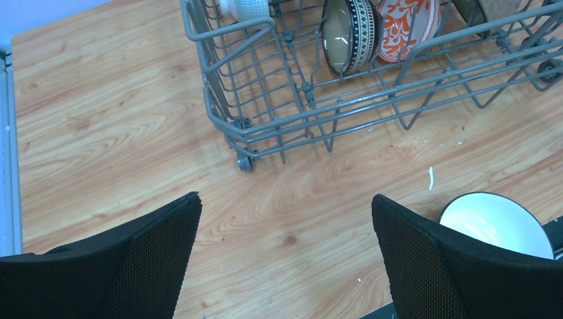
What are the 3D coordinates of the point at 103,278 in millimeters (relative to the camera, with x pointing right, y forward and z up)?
(-47, 72, -29)

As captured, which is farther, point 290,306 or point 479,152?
point 479,152

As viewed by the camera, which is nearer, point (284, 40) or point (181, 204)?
point (181, 204)

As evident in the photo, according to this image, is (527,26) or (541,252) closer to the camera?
(541,252)

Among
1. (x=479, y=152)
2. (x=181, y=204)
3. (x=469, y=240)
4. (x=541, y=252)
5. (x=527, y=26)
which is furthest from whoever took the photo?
(x=527, y=26)

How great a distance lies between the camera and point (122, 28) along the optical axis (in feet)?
1.803

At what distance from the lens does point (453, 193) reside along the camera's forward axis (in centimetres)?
37.9

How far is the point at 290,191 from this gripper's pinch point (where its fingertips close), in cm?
24.9

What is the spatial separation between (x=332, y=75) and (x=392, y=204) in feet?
1.232

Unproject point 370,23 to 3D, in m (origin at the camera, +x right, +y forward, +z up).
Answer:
(0.105, 0.356, 0.173)

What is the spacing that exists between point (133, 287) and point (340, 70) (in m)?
0.377

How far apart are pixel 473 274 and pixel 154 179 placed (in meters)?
0.428

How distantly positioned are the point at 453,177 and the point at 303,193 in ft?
0.676

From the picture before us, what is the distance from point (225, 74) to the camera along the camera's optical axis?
0.487 meters

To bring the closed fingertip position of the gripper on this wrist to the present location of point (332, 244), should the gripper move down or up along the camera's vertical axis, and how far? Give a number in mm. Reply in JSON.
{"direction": "down", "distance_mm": 87}

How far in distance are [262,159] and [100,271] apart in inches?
13.79

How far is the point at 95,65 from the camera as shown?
1.700 ft

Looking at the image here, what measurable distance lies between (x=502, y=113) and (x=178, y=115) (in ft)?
1.626

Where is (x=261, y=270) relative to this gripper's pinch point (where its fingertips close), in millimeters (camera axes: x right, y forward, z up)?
(-30, 212, -118)

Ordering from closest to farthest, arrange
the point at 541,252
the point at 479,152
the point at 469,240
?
1. the point at 469,240
2. the point at 541,252
3. the point at 479,152

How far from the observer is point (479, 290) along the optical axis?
0.219 ft

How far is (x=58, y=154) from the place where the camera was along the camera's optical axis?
452 mm

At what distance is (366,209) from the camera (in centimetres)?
38.0

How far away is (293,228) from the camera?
378mm

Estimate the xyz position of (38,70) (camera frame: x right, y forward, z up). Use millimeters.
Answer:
(-460, 524, 169)

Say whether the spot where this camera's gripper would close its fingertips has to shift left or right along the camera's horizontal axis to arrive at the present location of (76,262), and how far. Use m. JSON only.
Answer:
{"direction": "left", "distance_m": 0.046}

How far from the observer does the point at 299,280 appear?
353mm
